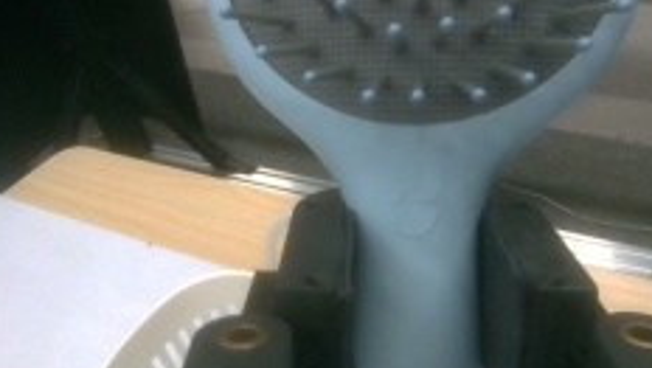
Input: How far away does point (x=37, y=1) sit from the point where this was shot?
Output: Roughly 1.334 metres.
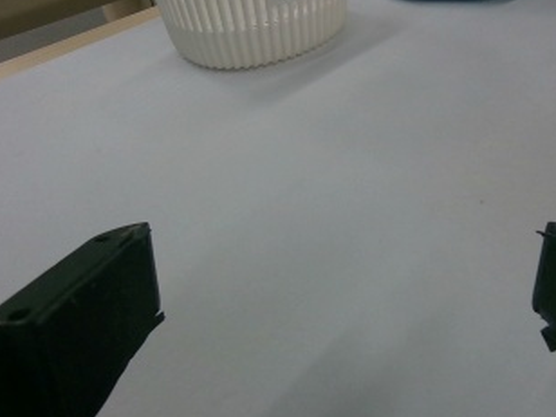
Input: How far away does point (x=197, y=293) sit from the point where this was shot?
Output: Roughly 0.170 metres.
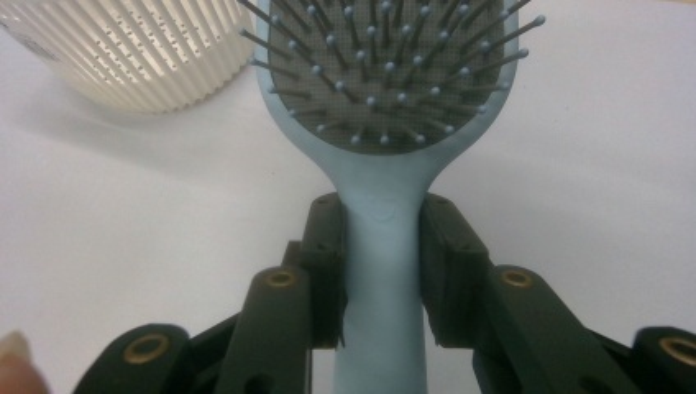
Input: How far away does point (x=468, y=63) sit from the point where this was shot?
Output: Roughly 0.082 metres.
